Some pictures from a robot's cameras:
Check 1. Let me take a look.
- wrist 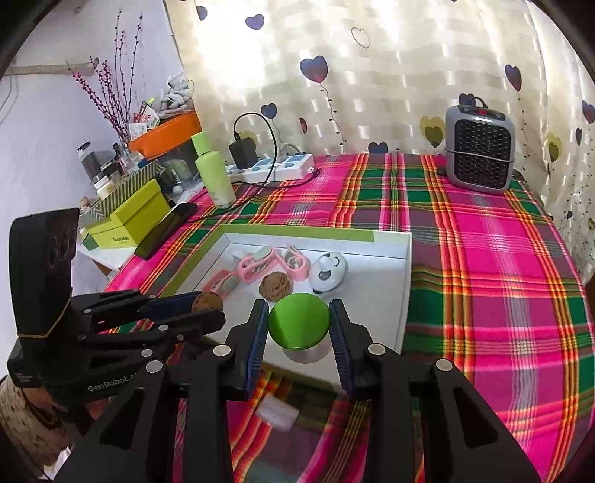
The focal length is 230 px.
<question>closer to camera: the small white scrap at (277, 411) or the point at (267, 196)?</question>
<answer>The small white scrap at (277, 411)</answer>
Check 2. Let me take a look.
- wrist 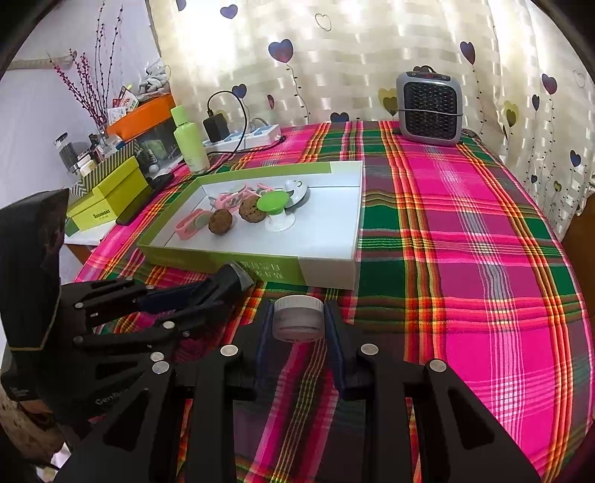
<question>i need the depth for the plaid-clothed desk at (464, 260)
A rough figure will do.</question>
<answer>About 16 centimeters</answer>
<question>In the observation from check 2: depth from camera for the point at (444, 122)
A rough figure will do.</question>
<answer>About 28 centimeters</answer>
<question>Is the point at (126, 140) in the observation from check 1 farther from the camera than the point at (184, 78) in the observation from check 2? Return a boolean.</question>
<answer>True</answer>
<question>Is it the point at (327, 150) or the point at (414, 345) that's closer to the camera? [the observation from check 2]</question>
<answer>The point at (414, 345)</answer>
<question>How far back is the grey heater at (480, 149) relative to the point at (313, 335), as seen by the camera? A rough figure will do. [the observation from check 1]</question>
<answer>About 12 centimeters</answer>
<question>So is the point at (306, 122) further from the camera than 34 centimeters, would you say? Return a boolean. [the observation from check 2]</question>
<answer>True</answer>
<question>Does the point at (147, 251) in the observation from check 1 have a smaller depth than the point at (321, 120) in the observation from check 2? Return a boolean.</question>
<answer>True</answer>
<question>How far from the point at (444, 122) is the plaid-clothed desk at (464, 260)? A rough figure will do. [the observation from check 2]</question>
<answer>About 27 centimeters</answer>
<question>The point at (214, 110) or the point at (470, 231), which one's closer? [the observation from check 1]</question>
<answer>The point at (470, 231)</answer>
